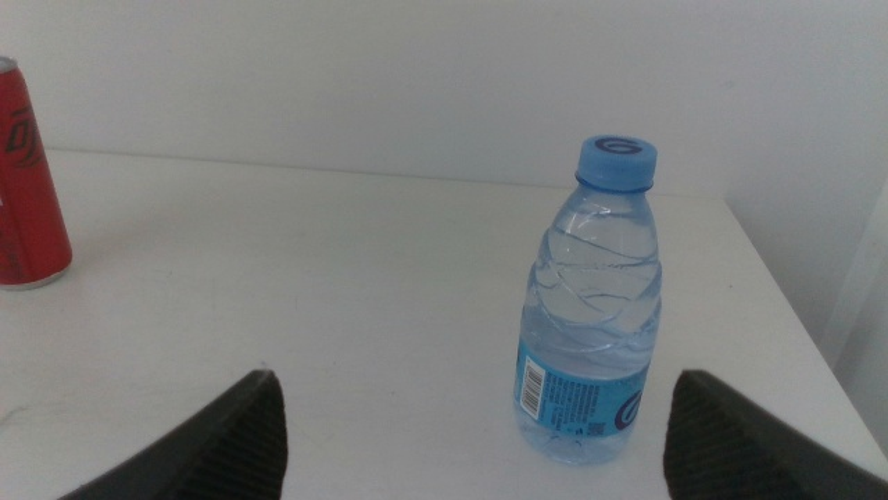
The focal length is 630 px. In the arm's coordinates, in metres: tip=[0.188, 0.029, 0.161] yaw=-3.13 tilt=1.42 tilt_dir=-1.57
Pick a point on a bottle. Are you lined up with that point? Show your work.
Bottle: pixel (590, 314)
Spot straight below the gripper: below the picture
Offset right in the picture ≈ 0.061 m
Offset up in the picture ≈ 0.134 m
Picture right, in the arm's axes = (cos(yaw), sin(yaw)) = (cos(-3.13), sin(-3.13)) = (-1.000, -0.012)
Picture up, in the arm's axes = (-sin(yaw), cos(yaw)) = (0.012, -1.000)
Move = offset right × picture right + offset up × picture up = 0.061 × (-1.000, -0.012) + 0.134 × (0.012, -1.000) = (-0.059, -0.135) m
New position = tip + move = (0.188, 0.029) + (-0.059, -0.135) = (0.129, -0.106) m
Distance to move = √((-0.059)² + (-0.135)²) = 0.147 m
Lined up (within 0.02 m)? 0.147 ≥ 0.02, so no
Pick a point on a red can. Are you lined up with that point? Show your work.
Red can: pixel (35, 245)
Spot straight below the gripper: below the picture
Offset right in the picture ≈ -0.275 m
Offset up in the picture ≈ 0.283 m
Picture right, in the arm's axes = (cos(yaw), sin(yaw)) = (cos(-3.13), sin(-3.13)) = (-1.000, -0.012)
Picture up, in the arm's axes = (-sin(yaw), cos(yaw)) = (0.012, -1.000)
Move = offset right × picture right + offset up × picture up = -0.275 × (-1.000, -0.012) + 0.283 × (0.012, -1.000) = (0.278, -0.280) m
New position = tip + move = (0.188, 0.029) + (0.278, -0.280) = (0.466, -0.251) m
Distance to move = √(0.278² + (-0.280)²) = 0.395 m
Lined up (within 0.02 m)? 0.395 ≥ 0.02, so no
